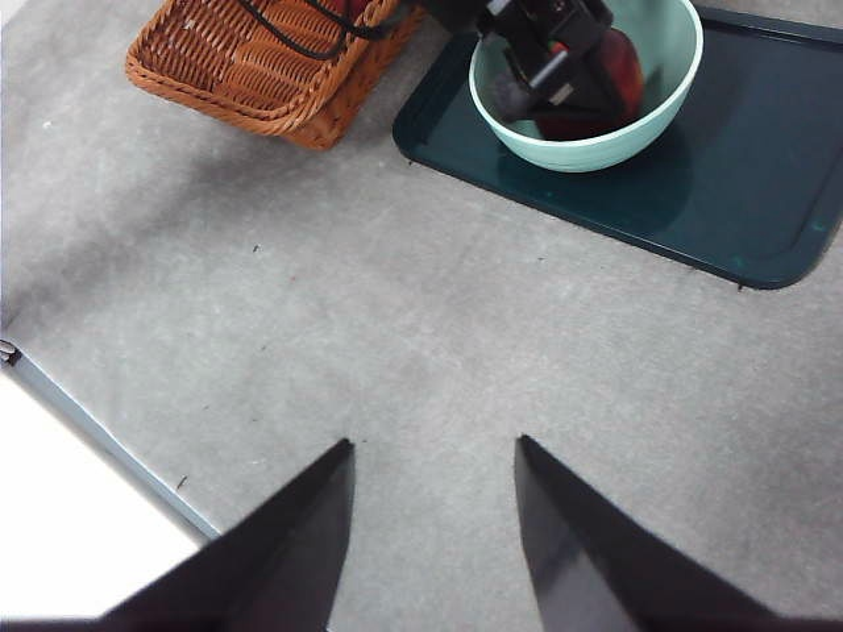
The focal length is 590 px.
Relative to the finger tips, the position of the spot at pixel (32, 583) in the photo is lower.
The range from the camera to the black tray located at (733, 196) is 0.321 m.
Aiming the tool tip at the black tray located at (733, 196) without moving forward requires 0.161 m right and 0.015 m up.
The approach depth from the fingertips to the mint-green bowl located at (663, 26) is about 0.255 m.
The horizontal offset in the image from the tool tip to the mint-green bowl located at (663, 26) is 0.125 m right.
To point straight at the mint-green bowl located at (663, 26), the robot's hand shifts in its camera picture up.
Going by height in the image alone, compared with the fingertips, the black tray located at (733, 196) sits higher.
